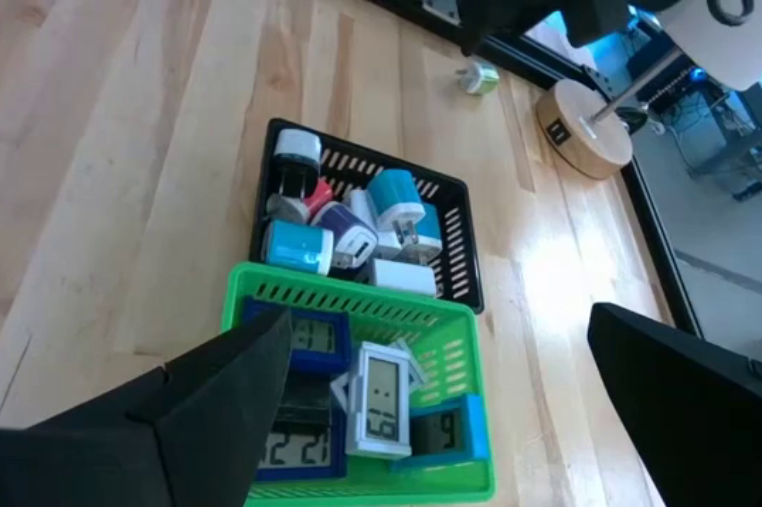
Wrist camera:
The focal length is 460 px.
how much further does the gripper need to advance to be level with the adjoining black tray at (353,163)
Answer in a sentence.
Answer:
In the pointing direction, the distance still to close between the jaws and the adjoining black tray at (353,163) is 23.8 centimeters.
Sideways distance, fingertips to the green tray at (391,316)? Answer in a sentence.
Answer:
To line the gripper up with the green tray at (391,316), it needs to move 2.2 centimeters to the left.
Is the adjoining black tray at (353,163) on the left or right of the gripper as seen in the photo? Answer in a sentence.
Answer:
To line up with the adjoining black tray at (353,163), the gripper must shift left.
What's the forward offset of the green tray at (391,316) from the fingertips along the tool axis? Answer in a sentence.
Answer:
Counting only the direction the gripper points, the green tray at (391,316) is ahead of the jaw tips by 16.0 centimeters.
